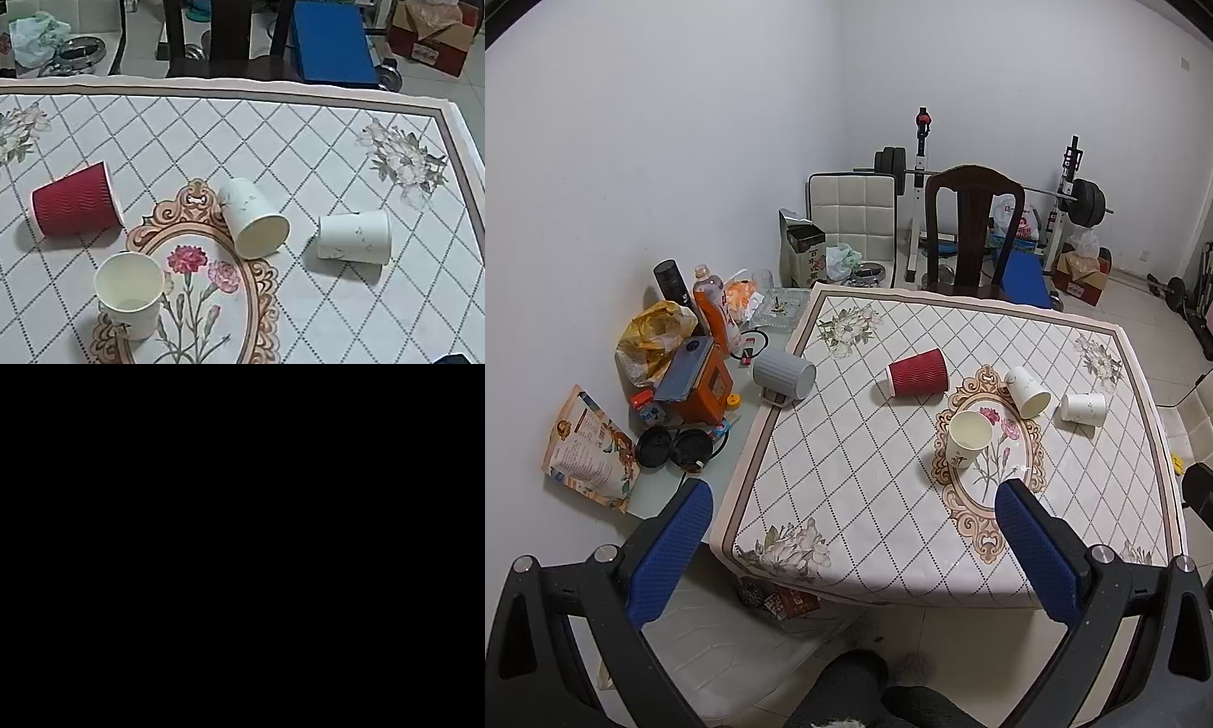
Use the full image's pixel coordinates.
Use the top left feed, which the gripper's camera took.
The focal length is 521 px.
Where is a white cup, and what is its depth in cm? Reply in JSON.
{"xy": [255, 218], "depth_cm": 61.5}
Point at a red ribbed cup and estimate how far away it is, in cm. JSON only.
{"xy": [77, 199], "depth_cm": 63.1}
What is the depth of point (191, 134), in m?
0.807
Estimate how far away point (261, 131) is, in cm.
81.8
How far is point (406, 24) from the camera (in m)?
2.175
